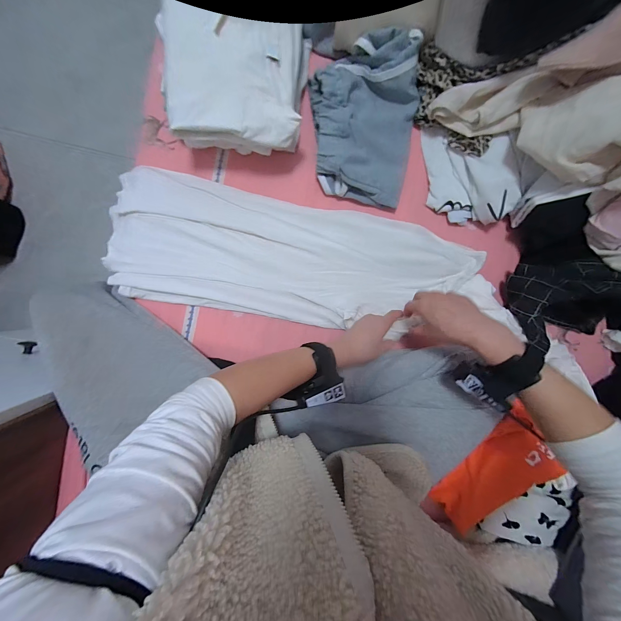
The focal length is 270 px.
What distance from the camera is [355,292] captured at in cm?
49.2

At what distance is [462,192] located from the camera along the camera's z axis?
49.5cm

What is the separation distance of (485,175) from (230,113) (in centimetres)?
43.5

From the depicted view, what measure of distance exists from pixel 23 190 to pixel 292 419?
1.170 m

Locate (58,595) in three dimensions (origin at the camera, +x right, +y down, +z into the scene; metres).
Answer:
(-0.122, 0.138, 0.129)

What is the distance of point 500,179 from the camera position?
460 mm

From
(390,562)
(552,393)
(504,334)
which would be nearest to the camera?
(390,562)

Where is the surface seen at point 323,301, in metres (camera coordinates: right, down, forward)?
(0.025, -0.016, 0.502)

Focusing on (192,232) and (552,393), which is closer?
(552,393)

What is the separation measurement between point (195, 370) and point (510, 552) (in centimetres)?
65.3

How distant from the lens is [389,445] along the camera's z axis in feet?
1.260

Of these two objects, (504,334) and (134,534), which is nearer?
(134,534)

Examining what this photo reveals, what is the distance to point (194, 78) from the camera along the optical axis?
0.374 meters

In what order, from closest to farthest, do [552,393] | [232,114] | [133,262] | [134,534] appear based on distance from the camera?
[134,534]
[552,393]
[232,114]
[133,262]

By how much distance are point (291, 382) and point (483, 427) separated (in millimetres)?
319

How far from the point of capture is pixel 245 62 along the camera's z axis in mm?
382

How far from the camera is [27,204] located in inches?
34.54

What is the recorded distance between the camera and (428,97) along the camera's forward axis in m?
0.468

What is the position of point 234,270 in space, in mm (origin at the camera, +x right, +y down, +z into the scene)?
(-140, -74, 492)

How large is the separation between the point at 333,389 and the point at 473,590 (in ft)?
0.741

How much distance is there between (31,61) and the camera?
930mm

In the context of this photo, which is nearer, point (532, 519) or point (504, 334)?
point (504, 334)

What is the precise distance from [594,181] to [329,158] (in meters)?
0.407
